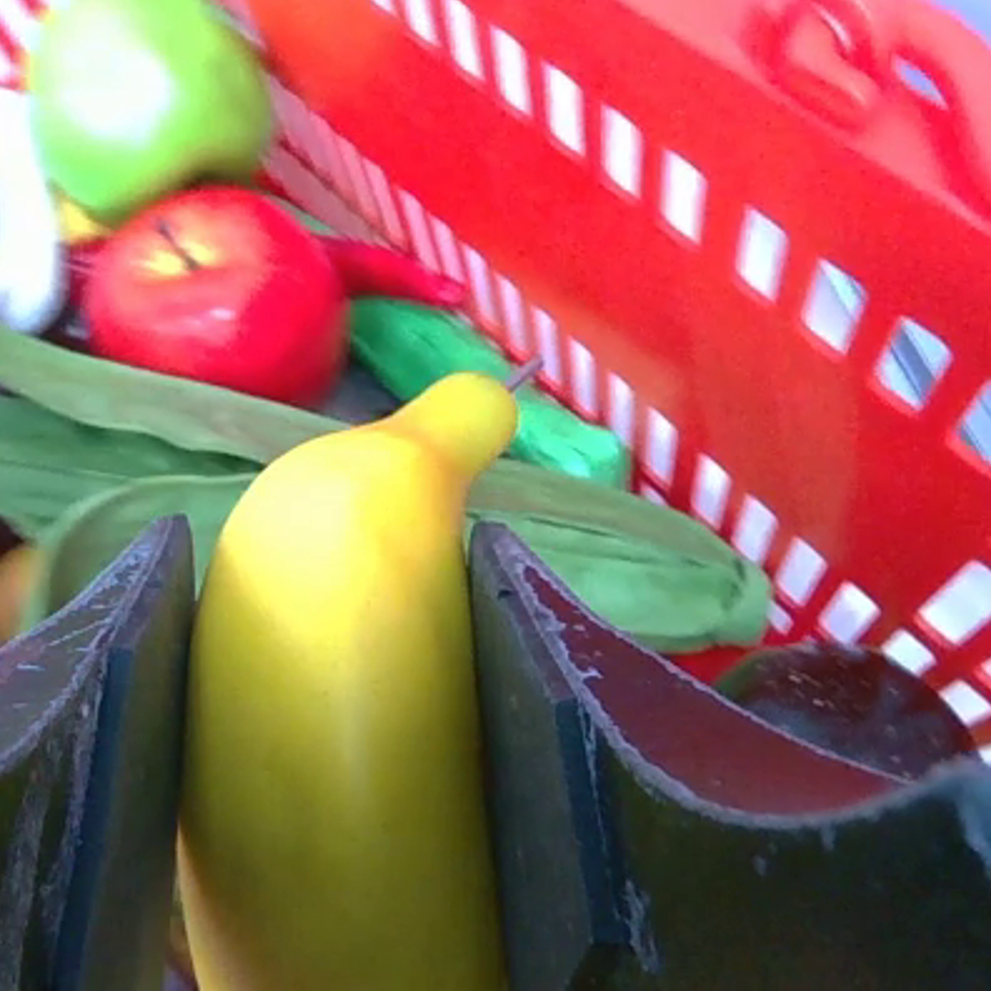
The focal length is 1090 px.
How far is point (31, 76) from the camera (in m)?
0.332
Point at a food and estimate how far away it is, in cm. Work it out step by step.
Position in the image: (146, 78)
Endpoints: (35, 124), (253, 50)
Apparent size = √((253 - 35)² + (124 - 50)²) = 230 px
Actual size ≈ 7.1 cm
Distance = focal length × actual size / apparent size = 1090 × 7.1 / 230 = 33.6 cm
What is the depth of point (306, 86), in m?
0.334
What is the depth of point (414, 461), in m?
0.141
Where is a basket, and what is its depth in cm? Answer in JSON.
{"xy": [904, 329], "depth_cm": 17.0}
